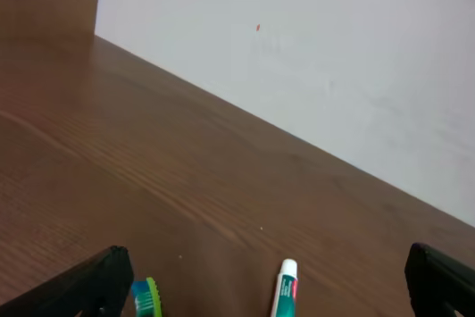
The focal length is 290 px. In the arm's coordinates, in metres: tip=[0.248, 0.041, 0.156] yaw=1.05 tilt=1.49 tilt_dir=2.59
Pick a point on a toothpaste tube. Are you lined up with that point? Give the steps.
Toothpaste tube: at (287, 286)
Going straight down, the gripper lands: below the image
Offset right in the image ≈ 0.090 m
Offset up in the image ≈ 0.109 m
Image right, in the arm's axes = (cos(yaw), sin(yaw)) = (cos(1.05), sin(1.05)) = (0.498, 0.867)
Image up, in the arm's axes = (-sin(yaw), cos(yaw)) = (-0.867, 0.498)
Move = offset right · image right + offset up · image up = 0.090 · (0.498, 0.867) + 0.109 · (-0.867, 0.498) = (-0.050, 0.132) m
Goal = tip + move = (0.248, 0.041) + (-0.050, 0.132) = (0.198, 0.173) m
Length of the move = √((-0.050)² + 0.132²) = 0.141 m
Lined up (within 0.02 m)? 0.141 ≥ 0.02, so no
